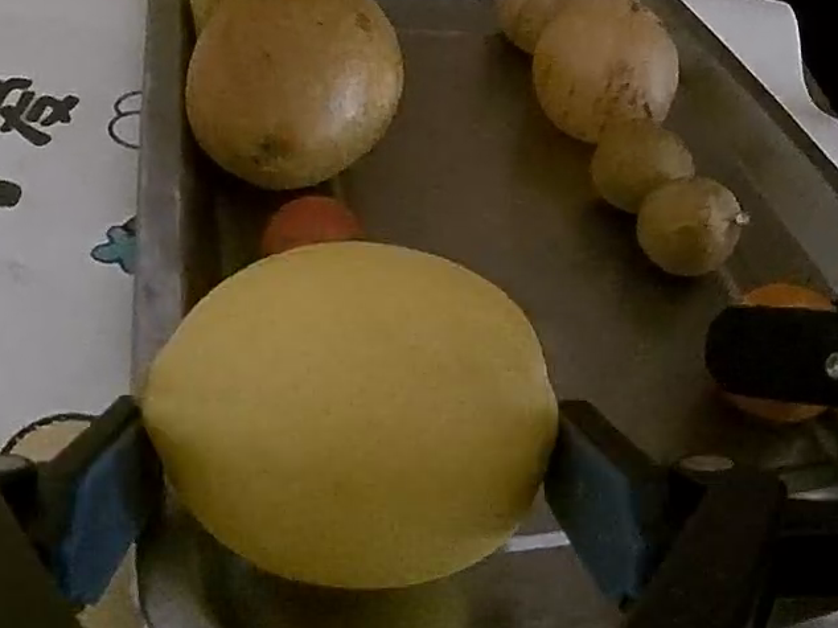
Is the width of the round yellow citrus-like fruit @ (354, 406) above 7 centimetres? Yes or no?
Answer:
no
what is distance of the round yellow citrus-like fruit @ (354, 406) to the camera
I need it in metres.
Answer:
0.125 metres
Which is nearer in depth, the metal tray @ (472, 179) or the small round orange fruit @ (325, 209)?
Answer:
the small round orange fruit
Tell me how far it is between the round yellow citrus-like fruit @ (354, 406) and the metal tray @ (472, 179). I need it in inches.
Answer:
6.3 inches
